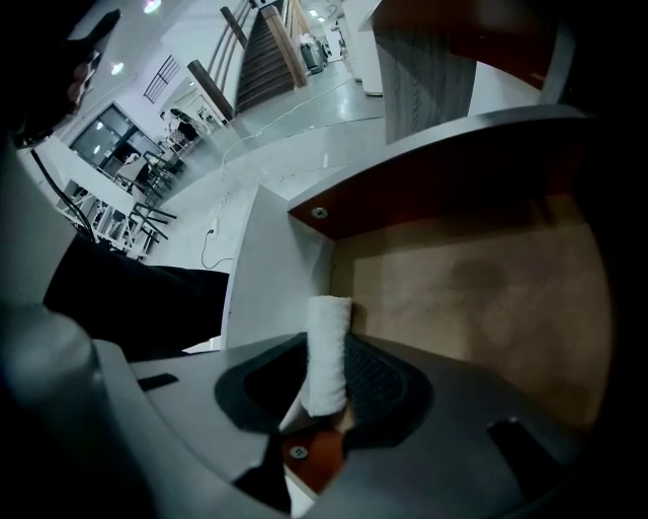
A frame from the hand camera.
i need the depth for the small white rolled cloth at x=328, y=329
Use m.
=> Depth: 0.109 metres.
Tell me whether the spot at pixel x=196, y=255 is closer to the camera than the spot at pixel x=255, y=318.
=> no
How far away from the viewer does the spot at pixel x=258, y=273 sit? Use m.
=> Approximately 0.097 metres.
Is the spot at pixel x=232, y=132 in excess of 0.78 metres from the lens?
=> yes
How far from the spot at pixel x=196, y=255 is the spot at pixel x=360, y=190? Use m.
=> Looks like 1.463 metres.
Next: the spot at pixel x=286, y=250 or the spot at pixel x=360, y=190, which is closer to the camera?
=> The spot at pixel x=360, y=190 is closest.
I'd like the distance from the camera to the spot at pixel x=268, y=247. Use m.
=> Somewhere near 0.104 metres.
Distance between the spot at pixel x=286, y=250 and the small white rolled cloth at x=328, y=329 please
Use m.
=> 0.069 metres
